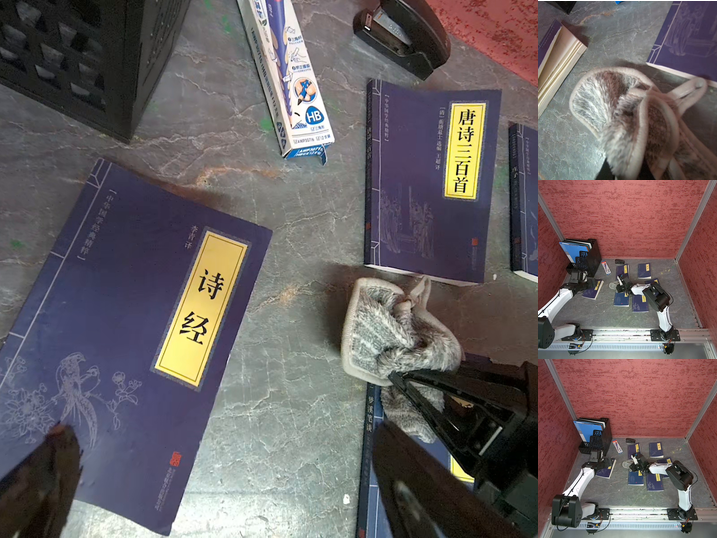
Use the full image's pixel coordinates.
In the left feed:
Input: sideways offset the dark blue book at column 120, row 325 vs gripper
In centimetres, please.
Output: 6.7 cm left
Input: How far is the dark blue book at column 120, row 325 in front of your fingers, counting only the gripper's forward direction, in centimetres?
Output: 9.4 cm
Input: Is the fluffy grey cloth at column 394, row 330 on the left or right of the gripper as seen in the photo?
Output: right
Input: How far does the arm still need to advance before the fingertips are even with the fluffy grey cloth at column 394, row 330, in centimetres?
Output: 12.7 cm
